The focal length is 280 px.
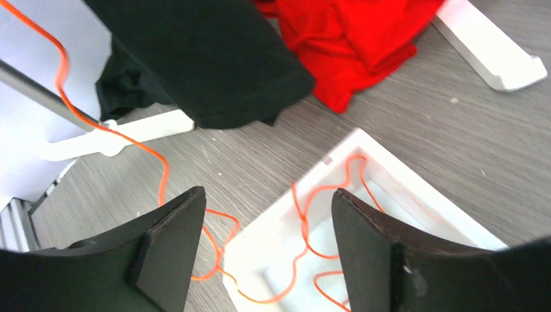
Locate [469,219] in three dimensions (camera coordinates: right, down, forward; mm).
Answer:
(115, 35, 162)

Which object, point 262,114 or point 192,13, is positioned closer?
point 192,13

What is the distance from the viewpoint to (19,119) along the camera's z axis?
1.643ft

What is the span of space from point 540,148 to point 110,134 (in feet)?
1.740

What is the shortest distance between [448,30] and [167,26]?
0.280 metres

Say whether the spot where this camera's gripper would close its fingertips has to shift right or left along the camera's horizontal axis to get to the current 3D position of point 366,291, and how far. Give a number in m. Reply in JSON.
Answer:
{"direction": "right", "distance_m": 0.037}

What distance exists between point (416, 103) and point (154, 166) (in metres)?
0.352

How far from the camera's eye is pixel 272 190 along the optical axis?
31.5cm

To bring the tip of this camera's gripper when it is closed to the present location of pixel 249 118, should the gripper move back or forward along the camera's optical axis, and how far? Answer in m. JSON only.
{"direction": "forward", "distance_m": 0.039}

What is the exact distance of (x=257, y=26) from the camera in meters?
0.155

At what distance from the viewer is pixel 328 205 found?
24.8cm

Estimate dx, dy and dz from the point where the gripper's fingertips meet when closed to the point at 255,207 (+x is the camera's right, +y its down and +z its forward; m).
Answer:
(-0.015, 0.036, 0.167)

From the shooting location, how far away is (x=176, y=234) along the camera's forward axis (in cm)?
10.9

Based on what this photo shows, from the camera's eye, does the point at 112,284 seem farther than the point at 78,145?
No

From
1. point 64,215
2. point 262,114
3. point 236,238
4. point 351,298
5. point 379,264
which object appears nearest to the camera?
point 379,264

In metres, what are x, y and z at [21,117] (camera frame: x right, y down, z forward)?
(-0.451, -0.076, 0.500)

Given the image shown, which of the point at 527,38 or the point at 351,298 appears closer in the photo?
the point at 351,298

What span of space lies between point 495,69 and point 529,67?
22mm

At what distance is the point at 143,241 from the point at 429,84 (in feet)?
0.988

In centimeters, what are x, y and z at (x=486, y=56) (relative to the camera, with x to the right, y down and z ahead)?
(19.4, -9.2, 25.0)

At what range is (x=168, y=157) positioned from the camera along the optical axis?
410 mm

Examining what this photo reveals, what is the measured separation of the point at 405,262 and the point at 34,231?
2.049 feet

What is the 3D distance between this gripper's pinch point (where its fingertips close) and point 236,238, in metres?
0.088

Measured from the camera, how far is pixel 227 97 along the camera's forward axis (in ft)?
0.568

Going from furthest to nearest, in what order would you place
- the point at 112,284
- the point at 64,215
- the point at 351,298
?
the point at 64,215
the point at 351,298
the point at 112,284

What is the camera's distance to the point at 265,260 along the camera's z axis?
0.823ft

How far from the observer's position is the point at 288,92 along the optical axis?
7.23 inches
